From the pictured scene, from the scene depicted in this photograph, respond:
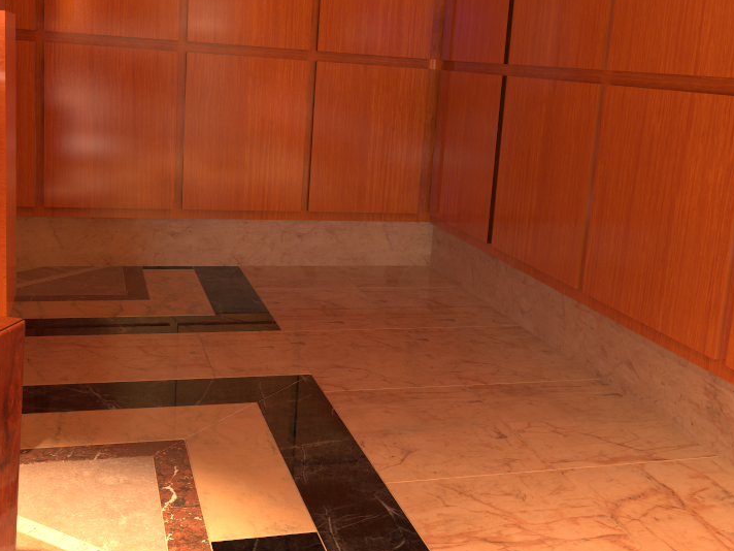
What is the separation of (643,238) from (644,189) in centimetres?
16

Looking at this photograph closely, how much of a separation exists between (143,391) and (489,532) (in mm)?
1249

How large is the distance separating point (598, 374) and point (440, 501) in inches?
48.3

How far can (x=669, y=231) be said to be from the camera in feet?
9.26

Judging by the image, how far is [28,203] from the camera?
4229 millimetres

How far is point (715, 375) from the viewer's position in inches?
105

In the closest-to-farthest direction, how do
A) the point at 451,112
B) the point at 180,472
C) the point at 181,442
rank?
the point at 180,472 → the point at 181,442 → the point at 451,112

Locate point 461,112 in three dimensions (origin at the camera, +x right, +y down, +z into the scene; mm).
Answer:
(457, -786, 4384)

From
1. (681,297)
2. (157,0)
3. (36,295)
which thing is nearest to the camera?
(681,297)

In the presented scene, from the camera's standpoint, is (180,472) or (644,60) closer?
(180,472)

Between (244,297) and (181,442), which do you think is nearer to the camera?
(181,442)

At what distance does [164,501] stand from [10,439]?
2.09 ft

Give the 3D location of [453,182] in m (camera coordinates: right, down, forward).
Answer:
(0.43, -0.46, 4.49)

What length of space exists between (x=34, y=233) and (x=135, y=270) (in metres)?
0.49

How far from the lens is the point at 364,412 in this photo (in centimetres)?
285

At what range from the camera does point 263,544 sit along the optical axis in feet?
6.78

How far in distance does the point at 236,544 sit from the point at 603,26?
2.15 m

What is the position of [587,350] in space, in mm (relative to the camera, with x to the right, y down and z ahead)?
(819, 277, 3400)

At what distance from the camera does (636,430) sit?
285cm

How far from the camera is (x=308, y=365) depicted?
10.6ft

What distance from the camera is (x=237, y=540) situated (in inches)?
81.7

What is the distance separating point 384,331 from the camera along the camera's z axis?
12.1ft
